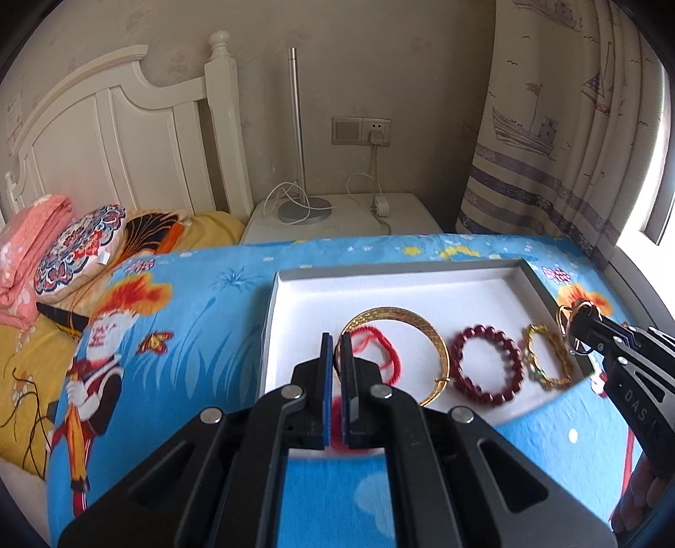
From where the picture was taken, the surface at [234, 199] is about 72 cm away.
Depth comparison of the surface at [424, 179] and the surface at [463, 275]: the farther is the surface at [424, 179].
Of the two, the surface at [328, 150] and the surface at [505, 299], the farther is the surface at [328, 150].
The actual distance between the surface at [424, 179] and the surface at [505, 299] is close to 65 cm.
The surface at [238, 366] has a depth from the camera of 20 cm.
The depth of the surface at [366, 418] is 7 cm.
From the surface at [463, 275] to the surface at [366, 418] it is 25 cm.
